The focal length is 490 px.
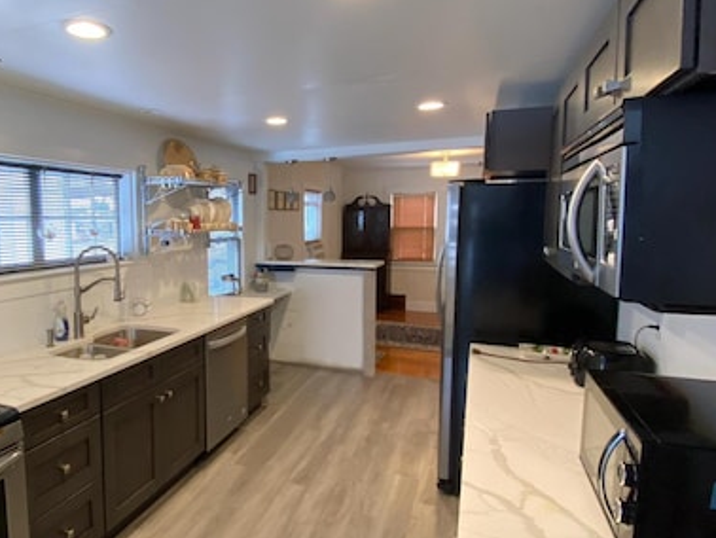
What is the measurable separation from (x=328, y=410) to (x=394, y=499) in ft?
4.11

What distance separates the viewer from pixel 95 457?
78.1 inches

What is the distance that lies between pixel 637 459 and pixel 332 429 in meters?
2.81

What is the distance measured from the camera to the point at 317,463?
312cm

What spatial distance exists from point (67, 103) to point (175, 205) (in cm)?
120

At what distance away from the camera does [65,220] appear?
8.75 ft

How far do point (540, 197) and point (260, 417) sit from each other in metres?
2.46

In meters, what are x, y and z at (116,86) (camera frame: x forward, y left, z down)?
(2.25, 1.20, -0.91)

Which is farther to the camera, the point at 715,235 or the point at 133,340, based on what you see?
the point at 133,340

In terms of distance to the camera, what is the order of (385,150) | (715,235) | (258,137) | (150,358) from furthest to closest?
(385,150) > (258,137) > (150,358) > (715,235)

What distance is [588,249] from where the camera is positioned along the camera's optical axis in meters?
1.35

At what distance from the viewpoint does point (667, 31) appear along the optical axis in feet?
3.17

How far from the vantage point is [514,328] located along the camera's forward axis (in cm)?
278

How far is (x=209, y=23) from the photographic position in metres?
1.61

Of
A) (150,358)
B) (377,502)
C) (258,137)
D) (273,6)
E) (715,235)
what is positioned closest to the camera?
(715,235)

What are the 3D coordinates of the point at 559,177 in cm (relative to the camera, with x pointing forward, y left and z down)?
(217, -77, -37)

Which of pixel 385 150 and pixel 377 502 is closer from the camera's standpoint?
pixel 377 502

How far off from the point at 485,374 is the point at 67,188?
2.50 metres

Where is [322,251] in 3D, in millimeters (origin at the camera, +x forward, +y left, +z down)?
(7238, 585, -263)

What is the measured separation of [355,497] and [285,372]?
7.13ft

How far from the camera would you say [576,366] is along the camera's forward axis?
2228 mm

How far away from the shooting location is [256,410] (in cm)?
382
